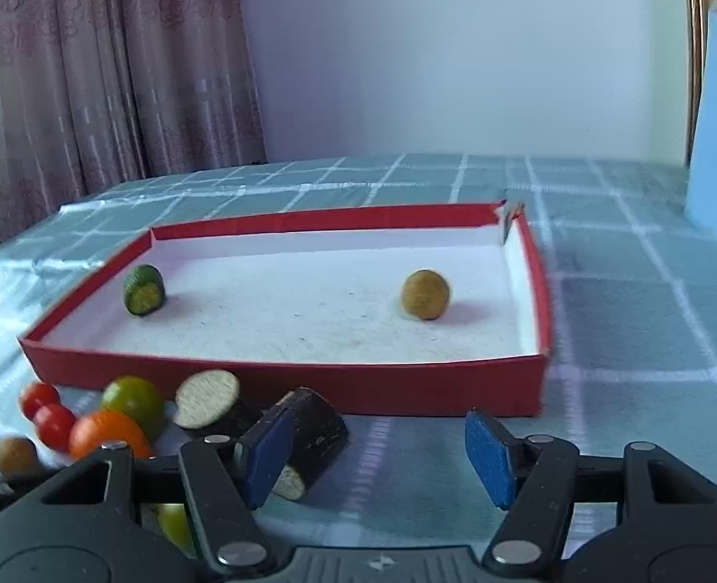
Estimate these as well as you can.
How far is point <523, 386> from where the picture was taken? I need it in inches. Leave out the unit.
7.5
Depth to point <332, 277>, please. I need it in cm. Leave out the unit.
33.7
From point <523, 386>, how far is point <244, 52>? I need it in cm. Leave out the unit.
142.1
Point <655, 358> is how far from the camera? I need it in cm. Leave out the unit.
21.6
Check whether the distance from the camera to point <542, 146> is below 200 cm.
yep
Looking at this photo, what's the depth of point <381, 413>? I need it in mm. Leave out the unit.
210
